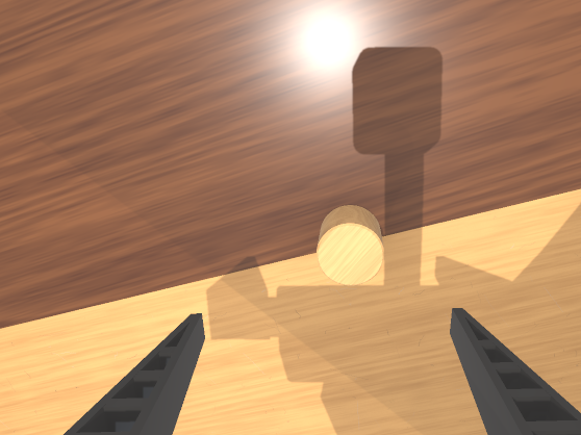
What's the image-vertical offset of the cylinder seen at column 350, row 246 from the gripper's line in the wrist camera? Reply in plain English.
Answer:
Estimate: 0.2 in up.
What's the image-vertical offset of the point at column 419, row 188 from the gripper's line in the wrist camera? Reply in plain English.
Answer:
Estimate: 0.9 in up.
Tell me how much farther the gripper must advance to line up with the cylinder seen at column 350, row 246. Reply in plain English.
Answer:
Approx. 2.1 in.
Would a 2 in advance of the TCP along its approach vector fall short of the point at column 419, row 188? Reply YES or NO.
Answer:
YES.
Is the cylinder seen at column 350, row 246 further left than the gripper is? Reply YES or NO.
Answer:
NO.
